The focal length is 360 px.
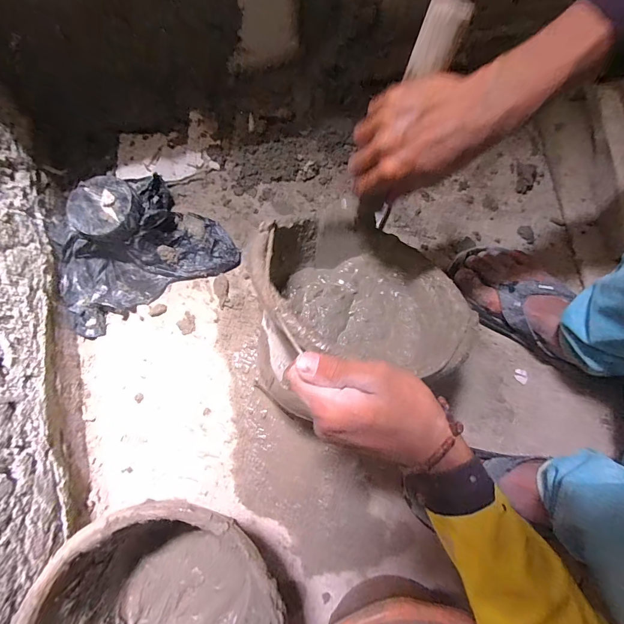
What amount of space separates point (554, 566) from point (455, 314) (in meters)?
0.224

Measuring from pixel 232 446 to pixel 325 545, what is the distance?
0.589ft

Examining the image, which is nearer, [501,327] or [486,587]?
[486,587]

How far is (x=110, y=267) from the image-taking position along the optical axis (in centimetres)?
52.8

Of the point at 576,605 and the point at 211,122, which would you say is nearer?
the point at 576,605

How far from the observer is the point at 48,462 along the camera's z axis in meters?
0.428

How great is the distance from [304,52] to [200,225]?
1.029 feet

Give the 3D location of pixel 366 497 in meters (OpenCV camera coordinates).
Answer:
(0.076, 0.255, 0.490)

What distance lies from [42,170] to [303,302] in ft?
1.487

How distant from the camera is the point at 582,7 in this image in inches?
10.07

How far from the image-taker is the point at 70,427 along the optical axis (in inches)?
19.14

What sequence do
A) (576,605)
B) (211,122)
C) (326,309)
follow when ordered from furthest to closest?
1. (211,122)
2. (326,309)
3. (576,605)

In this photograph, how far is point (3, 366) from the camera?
398 millimetres

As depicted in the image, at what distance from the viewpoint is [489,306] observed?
0.497 metres

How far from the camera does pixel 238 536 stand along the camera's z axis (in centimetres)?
33.6

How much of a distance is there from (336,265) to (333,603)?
17.20 inches

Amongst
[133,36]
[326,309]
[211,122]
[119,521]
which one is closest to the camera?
[119,521]

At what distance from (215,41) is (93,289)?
1.323ft

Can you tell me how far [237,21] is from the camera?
49.7cm

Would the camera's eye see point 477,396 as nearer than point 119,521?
No

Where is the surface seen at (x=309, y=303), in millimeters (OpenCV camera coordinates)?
(-3, -10, 434)

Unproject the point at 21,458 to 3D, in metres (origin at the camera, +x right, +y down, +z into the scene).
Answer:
(-0.319, 0.161, 0.391)

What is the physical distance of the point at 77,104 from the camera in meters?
0.529
